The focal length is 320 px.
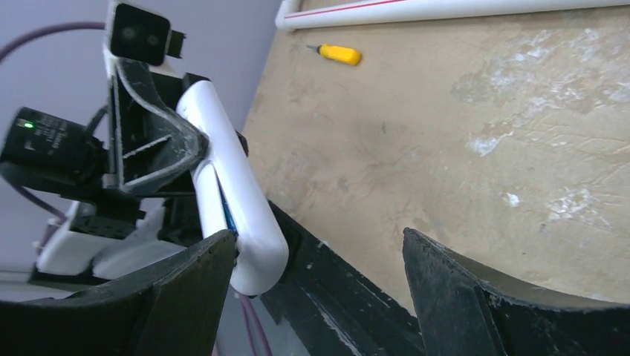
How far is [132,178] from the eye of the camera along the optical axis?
0.712 feet

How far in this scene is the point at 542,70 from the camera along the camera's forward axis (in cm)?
21.4

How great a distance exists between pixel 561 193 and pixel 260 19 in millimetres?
655

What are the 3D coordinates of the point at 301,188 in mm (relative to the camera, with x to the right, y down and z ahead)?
(-27, 9, 435)

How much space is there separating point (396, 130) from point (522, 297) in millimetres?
258

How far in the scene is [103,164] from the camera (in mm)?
293

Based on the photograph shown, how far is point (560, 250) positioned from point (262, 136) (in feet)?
1.628

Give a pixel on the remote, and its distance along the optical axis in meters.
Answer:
(231, 170), 0.174 meters

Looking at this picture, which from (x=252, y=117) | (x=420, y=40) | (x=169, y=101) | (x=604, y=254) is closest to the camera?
(x=604, y=254)

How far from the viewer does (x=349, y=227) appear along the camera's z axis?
33.7 cm

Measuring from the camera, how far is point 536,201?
0.652ft

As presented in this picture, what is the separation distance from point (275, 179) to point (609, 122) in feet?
1.331

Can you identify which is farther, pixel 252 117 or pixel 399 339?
pixel 252 117

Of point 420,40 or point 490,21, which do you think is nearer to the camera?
point 490,21

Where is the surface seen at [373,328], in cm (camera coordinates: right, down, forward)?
(4.6, 12.7, 28.0)

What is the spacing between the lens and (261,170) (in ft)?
1.832

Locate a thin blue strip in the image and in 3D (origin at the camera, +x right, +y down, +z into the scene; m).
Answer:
(226, 210), at (-0.049, 0.015, 0.168)

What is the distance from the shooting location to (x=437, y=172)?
0.264 metres

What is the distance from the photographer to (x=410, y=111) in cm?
30.5
